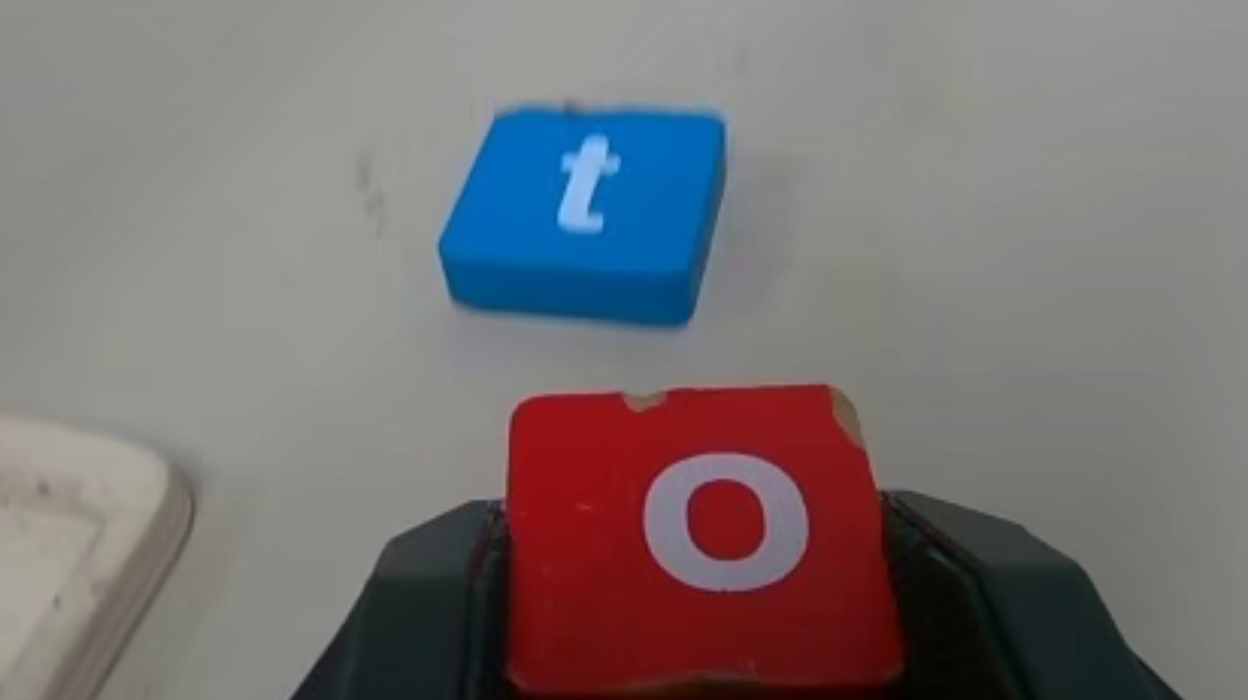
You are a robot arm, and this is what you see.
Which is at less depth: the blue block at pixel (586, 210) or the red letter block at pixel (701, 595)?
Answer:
the red letter block
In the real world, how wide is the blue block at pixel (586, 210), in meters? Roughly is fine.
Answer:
around 0.03 m
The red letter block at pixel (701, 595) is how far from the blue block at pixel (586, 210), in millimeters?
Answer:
around 65 mm
